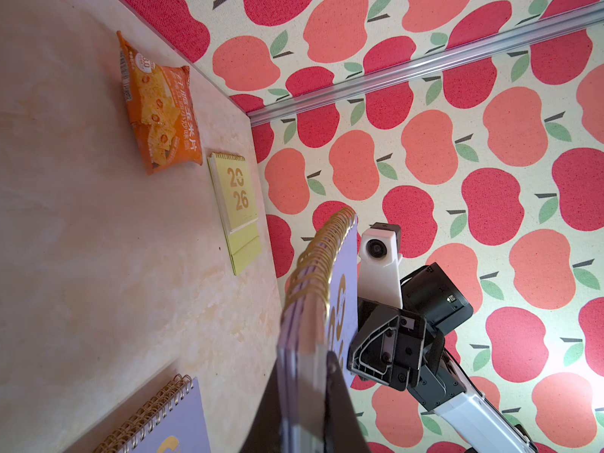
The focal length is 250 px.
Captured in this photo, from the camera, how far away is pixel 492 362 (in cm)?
68.2

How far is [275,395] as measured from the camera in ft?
0.237

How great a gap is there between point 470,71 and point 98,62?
2.619ft

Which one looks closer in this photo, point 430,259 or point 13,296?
point 13,296

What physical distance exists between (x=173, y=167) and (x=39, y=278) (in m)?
0.203

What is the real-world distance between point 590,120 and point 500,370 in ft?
2.032

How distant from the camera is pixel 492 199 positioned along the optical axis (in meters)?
0.661

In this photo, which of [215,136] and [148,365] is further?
[215,136]

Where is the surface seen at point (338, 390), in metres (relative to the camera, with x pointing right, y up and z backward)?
(0.011, -0.045, -0.075)

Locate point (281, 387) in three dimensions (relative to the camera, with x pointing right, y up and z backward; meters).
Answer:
(-0.005, -0.039, -0.065)

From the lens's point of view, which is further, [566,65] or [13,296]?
[566,65]

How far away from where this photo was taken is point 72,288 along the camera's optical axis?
0.677 ft

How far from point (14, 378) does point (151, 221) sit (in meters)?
0.168

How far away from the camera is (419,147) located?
69.3 cm

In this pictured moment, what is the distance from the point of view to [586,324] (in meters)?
0.632

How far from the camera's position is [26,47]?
0.200 meters

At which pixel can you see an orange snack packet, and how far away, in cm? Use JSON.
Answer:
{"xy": [159, 105], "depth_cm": 28.4}

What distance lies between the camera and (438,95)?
2.227 feet
